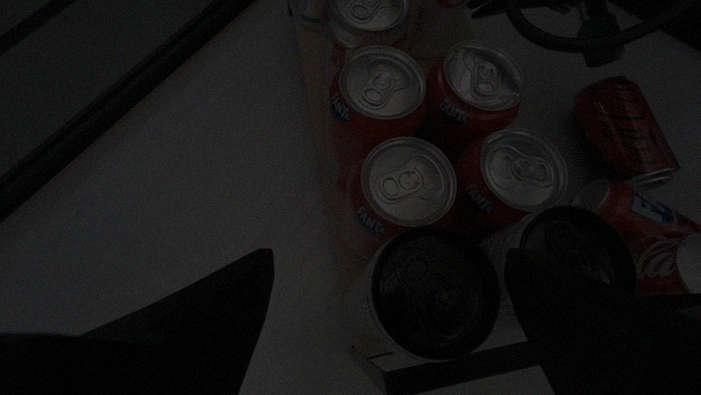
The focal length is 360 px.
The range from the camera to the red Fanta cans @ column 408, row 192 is 20 cm.
